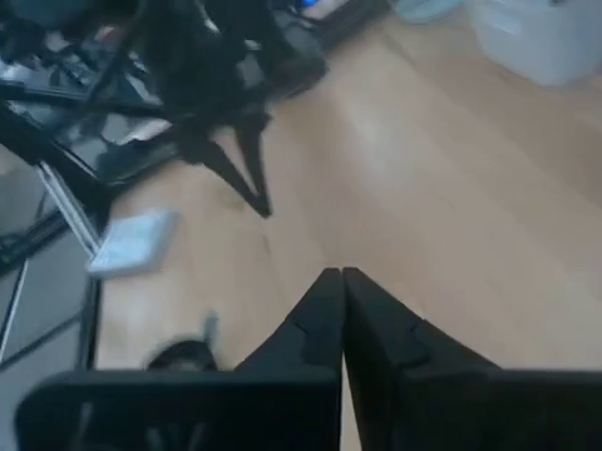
Pick the nearer of the spot at pixel (544, 202) and the spot at pixel (228, 227). -> The spot at pixel (544, 202) is nearer.
is the spot at pixel (173, 221) behind the spot at pixel (492, 152) depth-wise -> Yes
Measured from the camera, is the spot at pixel (299, 274) farther than the spot at pixel (192, 204)? -> No
What's the camera's distance to the spot at pixel (118, 233) (cm)? A rough figure will do. -> The camera is 54 cm from the spot at pixel (118, 233).
Give an estimate of the distance between the spot at pixel (118, 233) and the spot at pixel (192, 204). Report lengths in cm. A rough figure will do. -> About 11 cm, straight-line.
